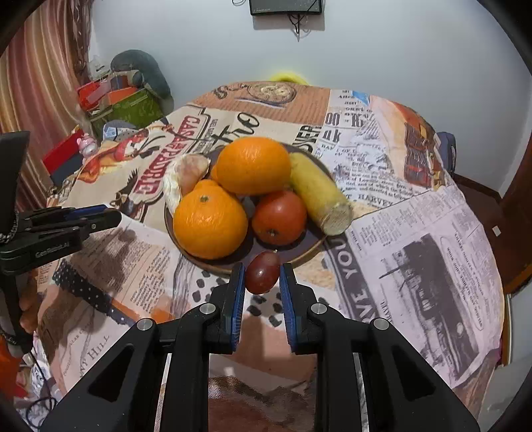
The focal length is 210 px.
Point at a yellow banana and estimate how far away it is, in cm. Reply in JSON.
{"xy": [321, 202], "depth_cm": 16.5}
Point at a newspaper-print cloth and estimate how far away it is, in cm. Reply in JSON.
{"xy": [415, 212], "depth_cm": 20.5}
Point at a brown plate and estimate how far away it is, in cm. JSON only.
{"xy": [310, 247], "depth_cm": 17.7}
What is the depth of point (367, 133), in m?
0.332
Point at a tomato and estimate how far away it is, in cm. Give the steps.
Position in the image: (279, 217)
Endpoints: (251, 224), (307, 214)
Size in the image = √((307 − 251)² + (224 − 214)²) = 57 px
Actual size ≈ 4.9 cm
Depth = focal length × actual size / size in the image = 210 × 4.9 / 57 = 18.1 cm
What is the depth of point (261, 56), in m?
0.960
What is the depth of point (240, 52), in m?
0.963
